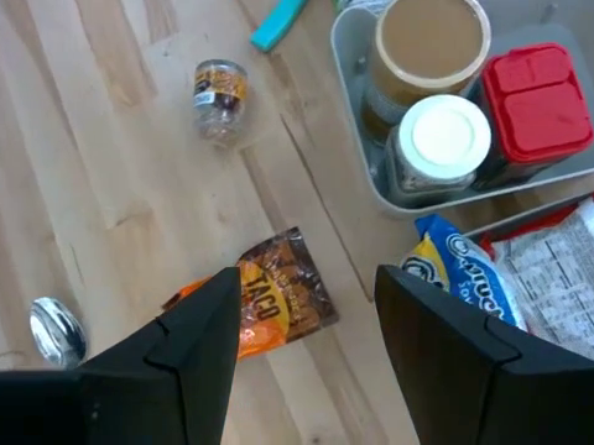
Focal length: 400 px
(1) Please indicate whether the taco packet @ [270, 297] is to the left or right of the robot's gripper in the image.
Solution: Left
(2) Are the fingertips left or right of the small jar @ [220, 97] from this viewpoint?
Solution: Right
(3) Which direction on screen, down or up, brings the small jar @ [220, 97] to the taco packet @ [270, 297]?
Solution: Down
